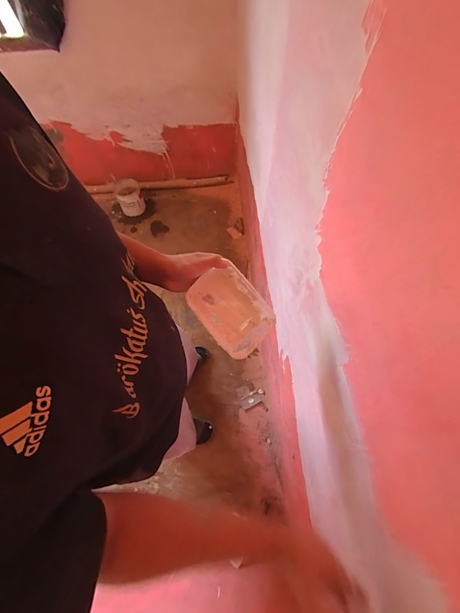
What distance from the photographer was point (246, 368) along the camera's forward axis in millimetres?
1562

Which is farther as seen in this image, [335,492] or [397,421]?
[335,492]

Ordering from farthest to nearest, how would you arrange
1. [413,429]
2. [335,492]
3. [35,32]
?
[35,32]
[335,492]
[413,429]

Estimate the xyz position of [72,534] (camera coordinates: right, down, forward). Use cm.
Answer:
(-16.5, 23.8, 28.7)

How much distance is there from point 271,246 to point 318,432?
67.8 centimetres

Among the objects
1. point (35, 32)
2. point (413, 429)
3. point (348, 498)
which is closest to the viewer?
point (413, 429)

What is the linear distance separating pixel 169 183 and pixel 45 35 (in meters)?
1.048

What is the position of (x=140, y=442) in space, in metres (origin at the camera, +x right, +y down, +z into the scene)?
(-0.147, 0.224, 0.453)

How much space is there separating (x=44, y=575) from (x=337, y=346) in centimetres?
45.1

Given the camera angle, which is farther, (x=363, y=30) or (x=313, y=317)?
(x=313, y=317)

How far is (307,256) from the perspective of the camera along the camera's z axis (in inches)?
23.46

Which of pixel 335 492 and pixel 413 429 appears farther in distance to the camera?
pixel 335 492

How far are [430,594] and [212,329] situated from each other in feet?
1.404

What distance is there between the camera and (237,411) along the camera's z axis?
4.753 ft

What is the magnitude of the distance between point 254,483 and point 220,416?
33.6cm

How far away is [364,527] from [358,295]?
341 millimetres

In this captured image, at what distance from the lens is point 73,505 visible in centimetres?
30.4

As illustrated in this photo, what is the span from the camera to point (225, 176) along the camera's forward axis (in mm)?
2296

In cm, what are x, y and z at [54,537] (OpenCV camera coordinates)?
(-17.9, 23.4, 27.9)

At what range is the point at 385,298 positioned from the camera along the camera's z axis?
0.325 m

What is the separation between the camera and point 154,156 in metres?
2.225

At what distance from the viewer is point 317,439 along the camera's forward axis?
24.52 inches

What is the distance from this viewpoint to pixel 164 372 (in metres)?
0.454
